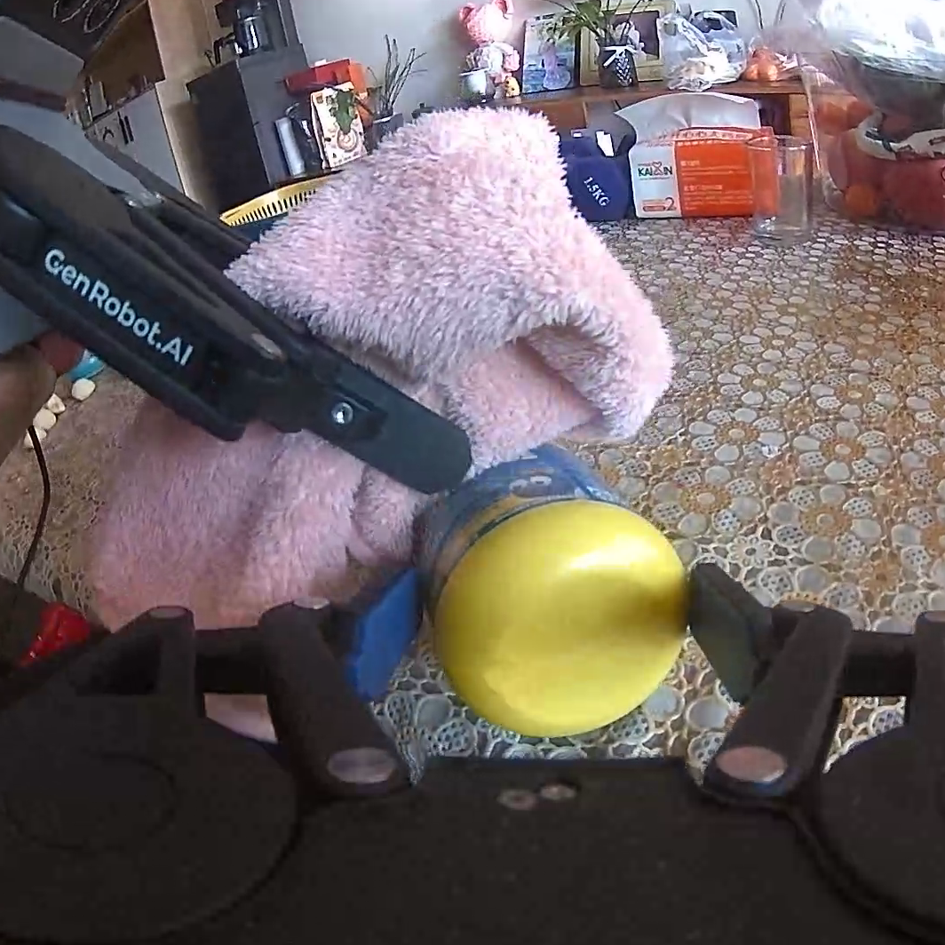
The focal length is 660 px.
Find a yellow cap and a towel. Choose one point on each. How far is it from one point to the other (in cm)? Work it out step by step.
Yellow cap: at (560, 618), depth ≈ 12.1 cm
Towel: at (447, 261), depth ≈ 13.8 cm
Difference across the image ≈ 7.6 cm
Depth difference = 13.8 - 12.1 = 1.7 cm
Straight-line distance = √(difference across the image² + depth difference²) = √(7.6² + 1.7²) = 7.8 cm
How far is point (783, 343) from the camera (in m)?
0.35
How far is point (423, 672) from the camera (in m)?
0.20
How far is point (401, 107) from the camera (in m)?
2.34
